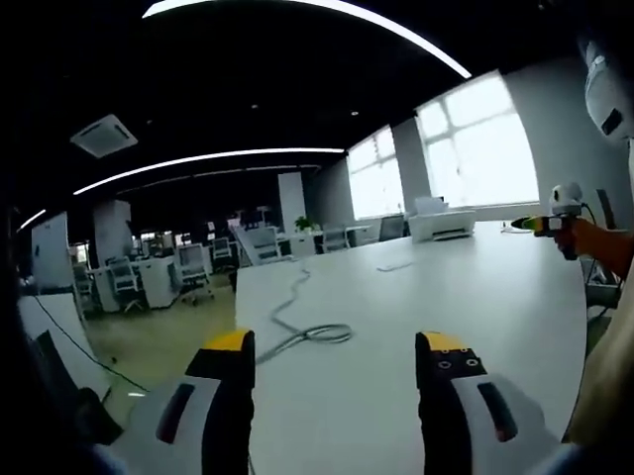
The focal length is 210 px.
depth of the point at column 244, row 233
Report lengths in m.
1.49

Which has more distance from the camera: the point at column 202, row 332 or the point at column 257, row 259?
point at column 202, row 332

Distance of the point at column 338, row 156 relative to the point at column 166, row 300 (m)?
4.96

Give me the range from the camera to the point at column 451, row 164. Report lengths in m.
2.56

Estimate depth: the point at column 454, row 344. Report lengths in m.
0.08

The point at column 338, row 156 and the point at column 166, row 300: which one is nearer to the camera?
point at column 166, row 300

